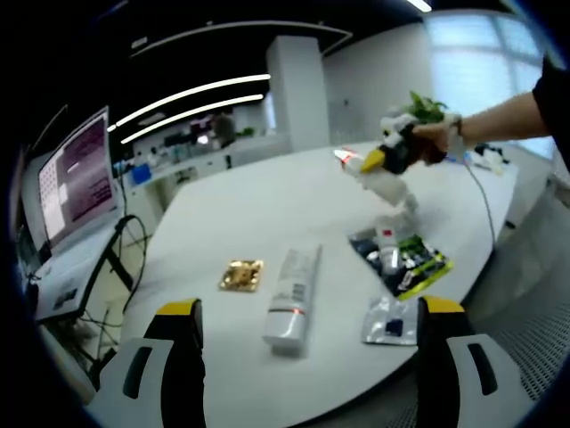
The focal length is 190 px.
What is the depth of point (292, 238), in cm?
35.0
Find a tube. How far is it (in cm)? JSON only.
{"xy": [292, 290], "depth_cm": 20.7}
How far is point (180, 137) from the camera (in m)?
3.87
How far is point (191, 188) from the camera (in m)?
0.84
